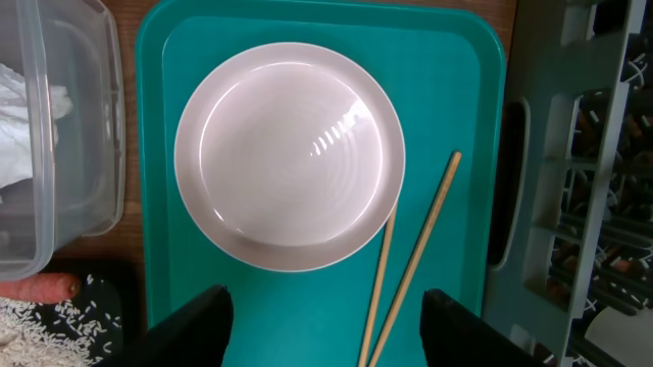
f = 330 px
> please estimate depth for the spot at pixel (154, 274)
28.1 cm, roughly.
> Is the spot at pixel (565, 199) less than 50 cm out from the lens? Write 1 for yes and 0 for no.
1
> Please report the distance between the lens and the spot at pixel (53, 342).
I'd estimate 28.9 cm.
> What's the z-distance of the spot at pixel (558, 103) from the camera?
It's about 24.9 cm away.
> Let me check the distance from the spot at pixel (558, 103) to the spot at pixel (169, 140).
Around 31.0 cm.
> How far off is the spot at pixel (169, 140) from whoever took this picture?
Close to 27.7 cm.
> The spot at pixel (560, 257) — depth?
I'd say 25.9 cm.
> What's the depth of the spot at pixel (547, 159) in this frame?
About 25.6 cm.
